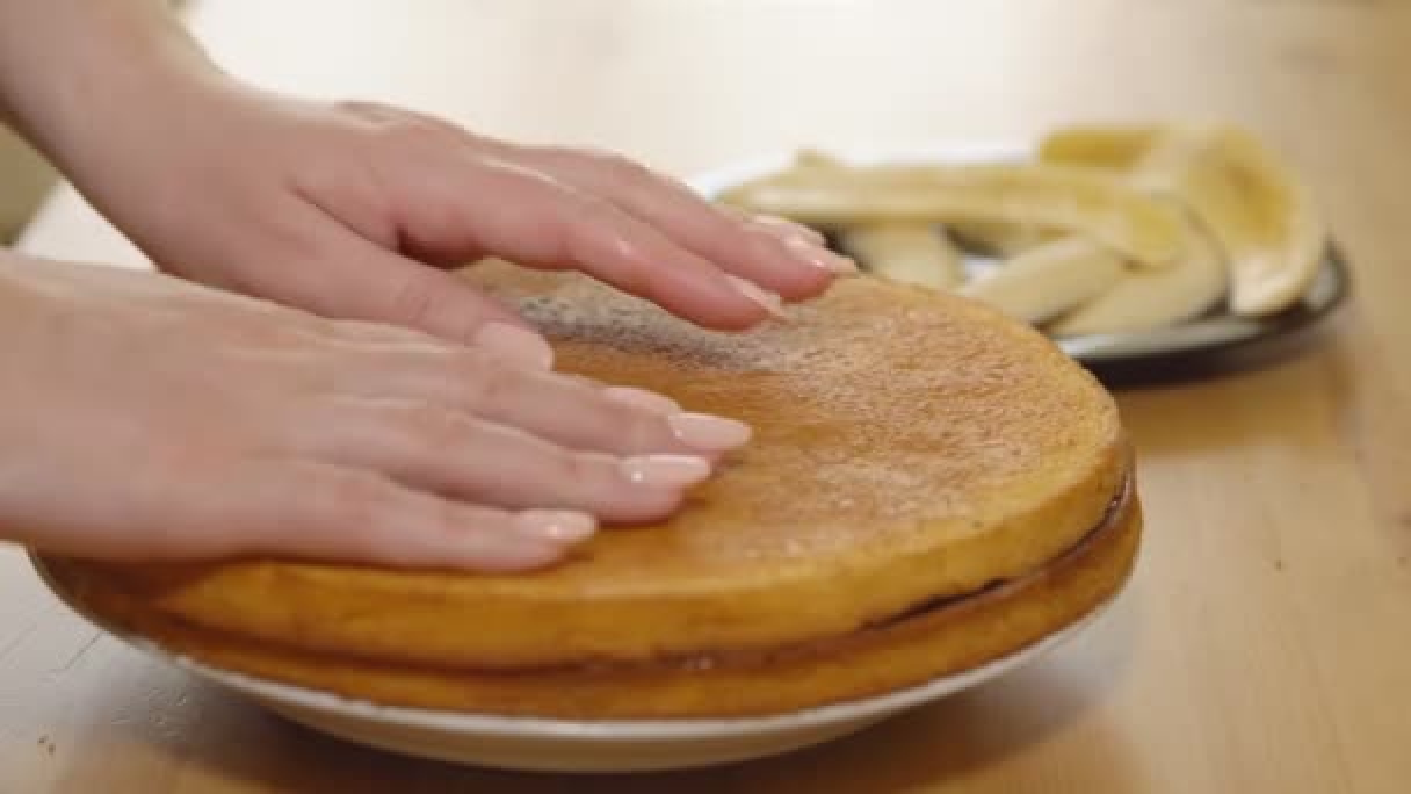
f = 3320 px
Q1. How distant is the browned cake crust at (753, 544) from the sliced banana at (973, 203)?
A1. around 0.400 meters

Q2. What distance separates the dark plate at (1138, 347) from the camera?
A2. around 1.004 meters

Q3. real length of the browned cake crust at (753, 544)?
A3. around 0.230 meters

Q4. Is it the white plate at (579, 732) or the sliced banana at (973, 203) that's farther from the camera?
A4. the sliced banana

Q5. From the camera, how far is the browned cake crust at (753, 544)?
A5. around 0.720 meters

